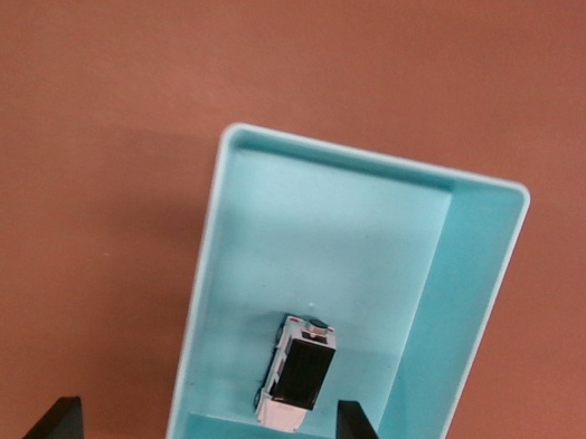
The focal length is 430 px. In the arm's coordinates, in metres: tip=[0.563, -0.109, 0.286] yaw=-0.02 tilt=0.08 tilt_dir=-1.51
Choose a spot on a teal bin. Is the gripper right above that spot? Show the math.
Teal bin: at (389, 247)
Going straight down, the gripper lands at: (226, 258)
Error right in the picture: about 0.165 m
Error up in the picture: about 0.009 m
Picture right, in the arm's axes = (cos(yaw), sin(yaw)) = (cos(-0.02), sin(-0.02)) = (1.000, -0.020)
Picture up, in the arm's axes = (-sin(yaw), cos(yaw)) = (0.020, 1.000)
Move = error right * picture right + error up * picture up = 0.165 * (1.000, -0.020) + 0.009 * (0.020, 1.000) = (0.165, 0.006) m
Target = tip + move = (0.563, -0.109) + (0.165, 0.006) = (0.728, -0.103) m
Distance to move = sqrt(0.165^2 + 0.006^2) = 0.165 m
Lined up (within 0.02 m)? 0.165 >= 0.02, so no
